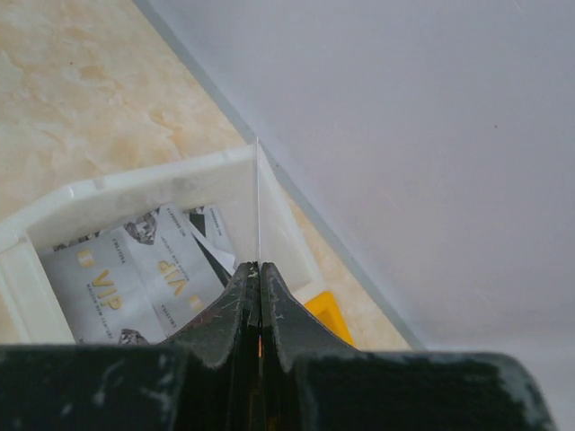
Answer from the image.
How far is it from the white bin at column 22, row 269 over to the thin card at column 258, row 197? 160 mm
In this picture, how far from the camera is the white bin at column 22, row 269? 201 mm
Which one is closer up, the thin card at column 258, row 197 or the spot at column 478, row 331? the thin card at column 258, row 197
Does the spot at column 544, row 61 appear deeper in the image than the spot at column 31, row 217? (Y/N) Y
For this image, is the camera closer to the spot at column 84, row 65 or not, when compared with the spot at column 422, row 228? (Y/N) Y
